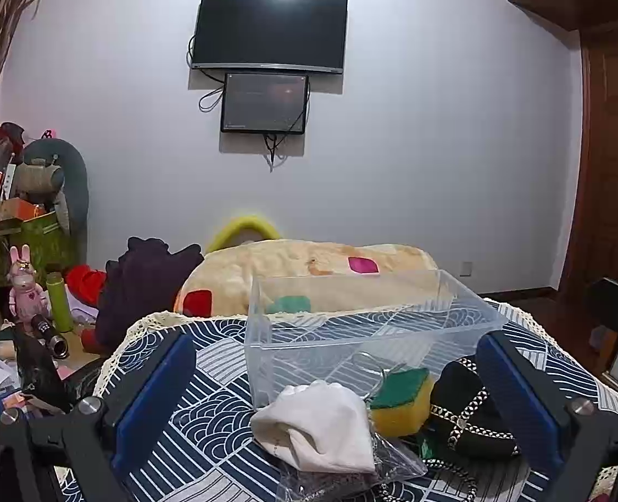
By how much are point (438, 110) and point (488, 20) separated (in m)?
0.75

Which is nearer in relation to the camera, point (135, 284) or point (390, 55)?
point (135, 284)

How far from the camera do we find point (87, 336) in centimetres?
75.2

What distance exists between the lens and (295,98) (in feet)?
4.77

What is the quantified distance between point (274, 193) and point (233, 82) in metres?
0.58

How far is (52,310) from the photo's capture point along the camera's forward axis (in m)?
0.81

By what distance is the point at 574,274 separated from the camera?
1833mm

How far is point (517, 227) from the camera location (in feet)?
6.20

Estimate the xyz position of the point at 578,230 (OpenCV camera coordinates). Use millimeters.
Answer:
(1849, -126, 1791)

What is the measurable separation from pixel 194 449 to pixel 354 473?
0.470 ft

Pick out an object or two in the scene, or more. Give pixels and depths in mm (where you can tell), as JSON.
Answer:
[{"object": "black studded hat", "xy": [468, 413], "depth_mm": 206}, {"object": "clear plastic bin", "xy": [364, 339]}, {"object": "white cloth pouch", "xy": [319, 423], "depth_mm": 207}, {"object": "yellow-green sponge", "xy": [400, 402], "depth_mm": 211}, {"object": "braided cord", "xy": [427, 495]}, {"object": "beige blanket", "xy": [313, 256], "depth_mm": 926}]

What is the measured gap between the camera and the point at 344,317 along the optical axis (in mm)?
456

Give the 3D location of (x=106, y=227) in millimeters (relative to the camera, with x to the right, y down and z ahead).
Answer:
(-1089, -113, 1576)

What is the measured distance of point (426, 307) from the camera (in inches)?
18.41

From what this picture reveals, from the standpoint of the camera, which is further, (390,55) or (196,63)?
(390,55)

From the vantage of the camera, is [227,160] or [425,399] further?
[227,160]

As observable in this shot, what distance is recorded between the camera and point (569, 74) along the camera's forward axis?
5.296 feet

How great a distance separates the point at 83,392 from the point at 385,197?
157.6cm
